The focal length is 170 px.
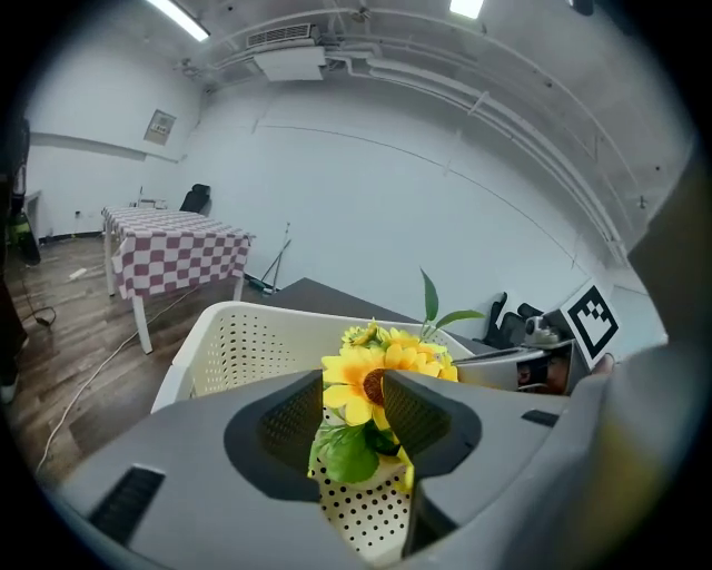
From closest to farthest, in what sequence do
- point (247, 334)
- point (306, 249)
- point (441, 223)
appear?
point (247, 334) → point (441, 223) → point (306, 249)

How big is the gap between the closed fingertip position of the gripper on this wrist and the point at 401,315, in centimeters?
65.5

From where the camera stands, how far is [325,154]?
1.601 meters

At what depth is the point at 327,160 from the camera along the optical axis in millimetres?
1617

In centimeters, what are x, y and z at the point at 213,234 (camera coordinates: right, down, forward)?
(-91.7, -32.6, 86.5)

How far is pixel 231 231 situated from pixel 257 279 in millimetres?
990

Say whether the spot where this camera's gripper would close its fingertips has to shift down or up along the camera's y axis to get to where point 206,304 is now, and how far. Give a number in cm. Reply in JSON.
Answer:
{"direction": "down", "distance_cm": 13.6}

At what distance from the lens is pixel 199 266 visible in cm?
85.4

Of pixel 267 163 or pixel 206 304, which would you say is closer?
pixel 206 304

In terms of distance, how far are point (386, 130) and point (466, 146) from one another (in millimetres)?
927

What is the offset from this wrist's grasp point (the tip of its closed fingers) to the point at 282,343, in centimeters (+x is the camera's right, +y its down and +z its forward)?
(-9.2, 1.4, 6.8)

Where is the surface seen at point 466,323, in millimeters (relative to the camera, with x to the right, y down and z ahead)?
(1316, 457, 1744)

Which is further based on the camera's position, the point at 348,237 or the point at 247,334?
the point at 348,237

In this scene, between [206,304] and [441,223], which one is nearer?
[206,304]

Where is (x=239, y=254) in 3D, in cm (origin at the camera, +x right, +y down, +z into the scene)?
(-93.7, -24.7, 119.1)

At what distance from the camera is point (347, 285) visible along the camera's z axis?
1891mm

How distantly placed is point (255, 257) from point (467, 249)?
255.5 cm

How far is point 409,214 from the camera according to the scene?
5.352 ft

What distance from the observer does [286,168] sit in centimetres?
168.9

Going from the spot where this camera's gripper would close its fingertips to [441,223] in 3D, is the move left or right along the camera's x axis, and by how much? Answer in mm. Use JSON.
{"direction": "right", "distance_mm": 899}

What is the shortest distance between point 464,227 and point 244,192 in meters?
2.725

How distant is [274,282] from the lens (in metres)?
1.748

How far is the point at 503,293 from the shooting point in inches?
63.98

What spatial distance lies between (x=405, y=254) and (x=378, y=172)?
93.5 cm

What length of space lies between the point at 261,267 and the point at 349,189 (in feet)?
4.716

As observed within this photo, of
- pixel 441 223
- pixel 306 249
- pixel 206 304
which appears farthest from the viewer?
pixel 306 249

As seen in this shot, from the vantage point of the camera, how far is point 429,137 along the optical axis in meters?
1.405
